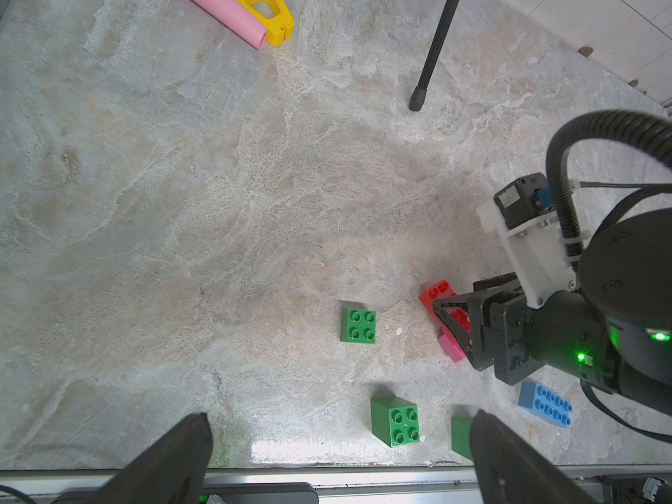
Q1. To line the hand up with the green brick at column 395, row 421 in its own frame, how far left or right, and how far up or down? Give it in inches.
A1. right: 2.1 / down: 6.1

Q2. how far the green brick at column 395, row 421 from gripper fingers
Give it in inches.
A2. 7.8

